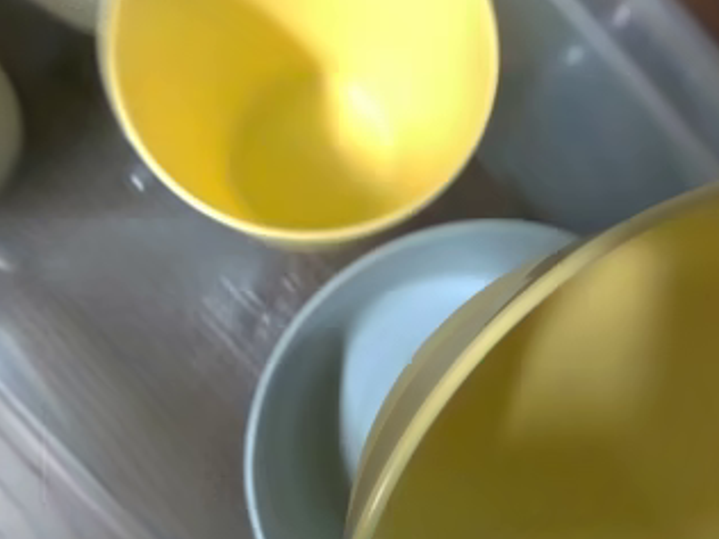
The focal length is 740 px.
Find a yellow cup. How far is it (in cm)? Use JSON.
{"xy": [301, 64], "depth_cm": 21.1}
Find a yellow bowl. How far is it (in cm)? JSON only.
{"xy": [711, 492], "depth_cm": 13.5}
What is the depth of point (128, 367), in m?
0.23
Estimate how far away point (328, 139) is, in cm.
22.8
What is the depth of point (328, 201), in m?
0.23
